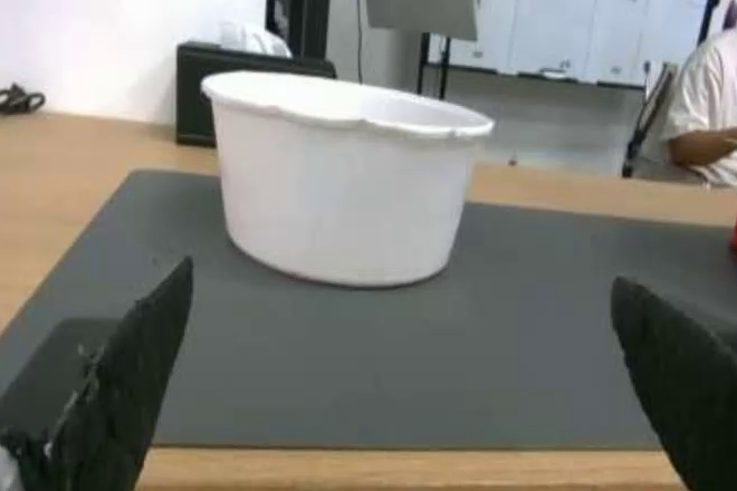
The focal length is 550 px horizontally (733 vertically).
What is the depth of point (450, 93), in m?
3.029
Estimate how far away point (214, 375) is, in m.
0.286
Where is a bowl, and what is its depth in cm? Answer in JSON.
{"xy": [348, 179], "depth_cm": 35.8}
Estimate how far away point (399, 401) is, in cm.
28.9
